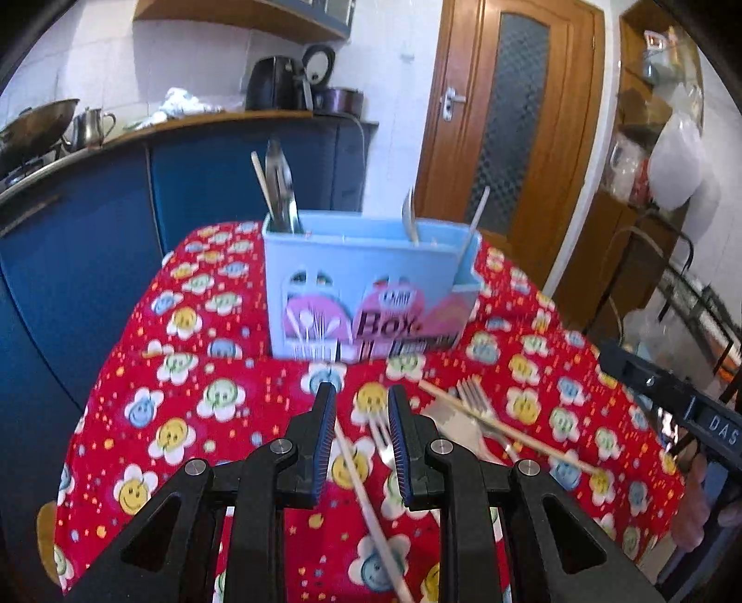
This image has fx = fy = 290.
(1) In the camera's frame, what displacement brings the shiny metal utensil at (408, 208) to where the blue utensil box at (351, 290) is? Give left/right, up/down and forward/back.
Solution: 4.6 cm left; 7.2 cm down; 1.8 cm back
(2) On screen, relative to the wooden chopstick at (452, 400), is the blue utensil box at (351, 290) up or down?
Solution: Up
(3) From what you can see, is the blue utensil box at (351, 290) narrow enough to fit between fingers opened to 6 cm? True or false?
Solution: False
